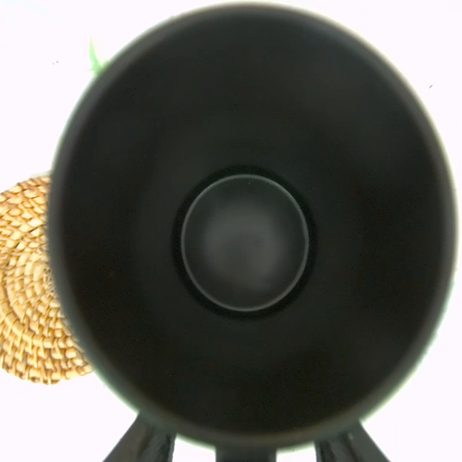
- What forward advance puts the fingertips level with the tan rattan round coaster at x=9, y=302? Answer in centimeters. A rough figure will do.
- about 6cm
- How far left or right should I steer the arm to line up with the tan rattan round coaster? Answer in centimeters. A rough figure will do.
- left: 13cm
